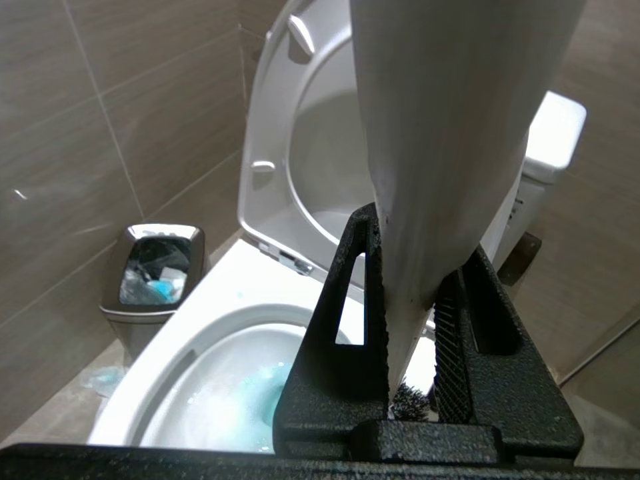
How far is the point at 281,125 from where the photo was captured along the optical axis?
57.3 cm

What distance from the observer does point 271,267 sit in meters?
0.75

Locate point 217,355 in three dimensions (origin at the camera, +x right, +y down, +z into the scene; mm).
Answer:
(-165, 188, 720)

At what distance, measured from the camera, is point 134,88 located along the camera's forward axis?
0.82 meters

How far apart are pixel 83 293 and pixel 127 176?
266mm

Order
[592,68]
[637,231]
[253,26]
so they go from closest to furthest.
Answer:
[592,68] → [637,231] → [253,26]

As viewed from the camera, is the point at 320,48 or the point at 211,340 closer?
the point at 320,48

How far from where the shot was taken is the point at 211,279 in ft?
2.38

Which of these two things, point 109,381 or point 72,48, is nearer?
point 72,48

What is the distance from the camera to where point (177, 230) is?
37.35 inches

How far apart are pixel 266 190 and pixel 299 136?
125mm

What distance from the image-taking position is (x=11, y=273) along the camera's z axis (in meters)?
0.79

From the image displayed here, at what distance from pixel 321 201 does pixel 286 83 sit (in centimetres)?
17.6

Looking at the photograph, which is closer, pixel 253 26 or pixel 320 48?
pixel 320 48

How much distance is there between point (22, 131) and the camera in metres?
0.70

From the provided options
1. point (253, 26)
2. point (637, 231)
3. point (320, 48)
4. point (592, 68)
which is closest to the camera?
point (320, 48)

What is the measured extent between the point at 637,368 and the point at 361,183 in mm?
790

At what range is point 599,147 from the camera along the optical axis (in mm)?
637

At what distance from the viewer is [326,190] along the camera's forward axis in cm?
61.8

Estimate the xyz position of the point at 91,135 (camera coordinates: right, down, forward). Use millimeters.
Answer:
(-397, -184, 789)

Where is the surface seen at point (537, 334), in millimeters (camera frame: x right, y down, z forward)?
(521, 227, 979)

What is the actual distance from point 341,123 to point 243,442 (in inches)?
21.36

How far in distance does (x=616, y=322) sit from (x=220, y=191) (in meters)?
0.99
